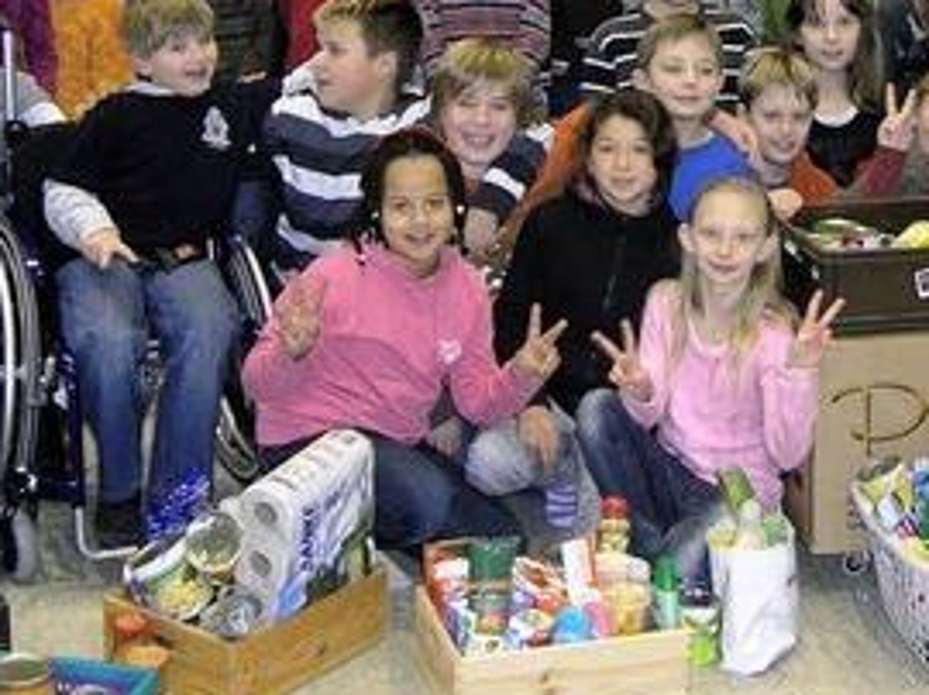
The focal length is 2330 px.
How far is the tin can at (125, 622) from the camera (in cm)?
392.8
